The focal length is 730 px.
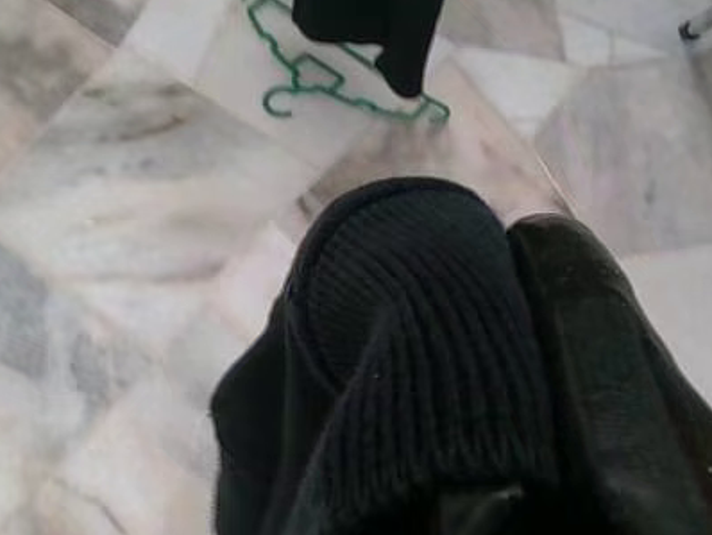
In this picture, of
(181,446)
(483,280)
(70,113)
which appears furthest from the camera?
(70,113)

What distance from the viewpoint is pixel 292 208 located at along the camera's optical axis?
0.90 metres

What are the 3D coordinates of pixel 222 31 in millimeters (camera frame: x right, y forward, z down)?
(-184, 1036, -329)

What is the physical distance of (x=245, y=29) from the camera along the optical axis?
3.413ft

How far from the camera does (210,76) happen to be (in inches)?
39.17

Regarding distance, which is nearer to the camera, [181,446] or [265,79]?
[181,446]

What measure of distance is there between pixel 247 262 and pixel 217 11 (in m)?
0.41

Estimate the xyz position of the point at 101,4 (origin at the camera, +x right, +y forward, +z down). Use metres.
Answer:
(-0.356, 1.051, -0.368)

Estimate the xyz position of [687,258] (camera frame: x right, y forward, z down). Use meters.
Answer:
(0.417, 0.893, -0.012)

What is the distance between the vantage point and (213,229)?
0.88 m

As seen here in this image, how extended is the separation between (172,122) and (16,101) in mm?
199

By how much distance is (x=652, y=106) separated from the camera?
1.01 metres

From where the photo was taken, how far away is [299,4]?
792mm

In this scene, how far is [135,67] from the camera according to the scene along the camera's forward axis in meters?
0.99

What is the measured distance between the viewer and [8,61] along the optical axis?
3.242 feet

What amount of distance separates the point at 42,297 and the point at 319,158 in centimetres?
36.6

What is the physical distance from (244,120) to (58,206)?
0.25 meters

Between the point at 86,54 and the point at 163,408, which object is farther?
the point at 86,54

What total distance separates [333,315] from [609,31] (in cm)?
113.3

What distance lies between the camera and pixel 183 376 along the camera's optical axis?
2.560 feet

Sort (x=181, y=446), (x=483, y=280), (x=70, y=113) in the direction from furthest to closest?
(x=70, y=113)
(x=181, y=446)
(x=483, y=280)

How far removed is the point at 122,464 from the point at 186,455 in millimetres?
63
